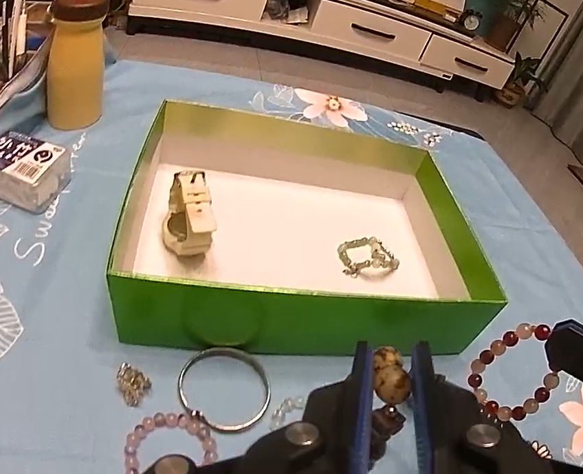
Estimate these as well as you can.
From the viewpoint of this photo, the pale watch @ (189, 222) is 29.2 cm away.
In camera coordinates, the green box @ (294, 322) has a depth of 26.6 cm.
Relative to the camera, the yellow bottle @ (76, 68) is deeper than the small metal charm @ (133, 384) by 13.9 cm.
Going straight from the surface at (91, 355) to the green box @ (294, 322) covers 14.3 cm.
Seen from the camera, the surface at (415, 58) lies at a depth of 197.5 cm.
